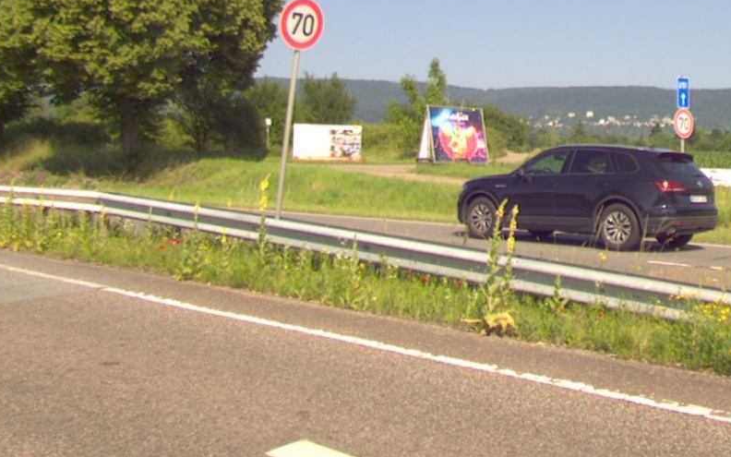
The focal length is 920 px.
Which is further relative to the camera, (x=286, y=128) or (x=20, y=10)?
(x=286, y=128)

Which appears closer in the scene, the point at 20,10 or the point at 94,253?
the point at 94,253

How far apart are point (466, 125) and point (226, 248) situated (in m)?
28.7

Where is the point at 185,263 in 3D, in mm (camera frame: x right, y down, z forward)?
(-1900, 346, 10368)

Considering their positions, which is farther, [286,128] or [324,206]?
[286,128]

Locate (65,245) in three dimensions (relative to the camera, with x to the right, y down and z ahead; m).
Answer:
(-3.96, 0.17, 13.13)

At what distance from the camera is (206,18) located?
40.2 m

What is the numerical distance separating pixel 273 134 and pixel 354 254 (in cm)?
4959

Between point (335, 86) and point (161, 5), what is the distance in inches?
1303

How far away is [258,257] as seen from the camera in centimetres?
985

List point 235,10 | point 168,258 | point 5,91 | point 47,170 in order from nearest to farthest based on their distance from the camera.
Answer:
point 168,258 → point 235,10 → point 5,91 → point 47,170

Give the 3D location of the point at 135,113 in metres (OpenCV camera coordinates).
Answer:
(-10.41, -5.22, 43.68)

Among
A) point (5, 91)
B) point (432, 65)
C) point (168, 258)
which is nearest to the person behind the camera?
point (168, 258)

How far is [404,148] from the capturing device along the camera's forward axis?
2235 inches

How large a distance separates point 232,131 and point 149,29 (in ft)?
57.2

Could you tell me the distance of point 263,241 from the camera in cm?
1110

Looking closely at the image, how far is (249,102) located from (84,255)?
43.9 meters

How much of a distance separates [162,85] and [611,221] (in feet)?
92.6

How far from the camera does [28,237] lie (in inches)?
557

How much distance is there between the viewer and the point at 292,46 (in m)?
10.7

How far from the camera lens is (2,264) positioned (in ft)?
39.3

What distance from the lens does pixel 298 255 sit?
9.66 m

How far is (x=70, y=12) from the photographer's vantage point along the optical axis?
37.3 m
